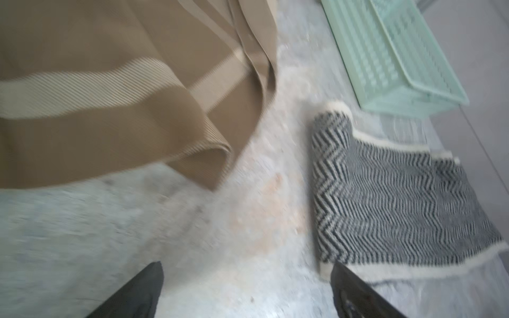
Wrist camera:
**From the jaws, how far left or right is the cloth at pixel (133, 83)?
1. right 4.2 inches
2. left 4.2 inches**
2. left 4.2 inches

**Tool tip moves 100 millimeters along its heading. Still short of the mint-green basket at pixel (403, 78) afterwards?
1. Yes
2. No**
1. Yes

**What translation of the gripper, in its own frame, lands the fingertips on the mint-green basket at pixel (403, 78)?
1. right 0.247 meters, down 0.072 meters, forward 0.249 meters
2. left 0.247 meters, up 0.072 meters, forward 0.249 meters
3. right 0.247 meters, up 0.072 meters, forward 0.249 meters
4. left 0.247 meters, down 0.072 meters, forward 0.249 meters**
3. right 0.247 meters, up 0.072 meters, forward 0.249 meters

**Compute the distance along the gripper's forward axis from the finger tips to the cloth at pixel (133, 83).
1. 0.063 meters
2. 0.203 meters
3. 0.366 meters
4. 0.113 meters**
4. 0.113 meters

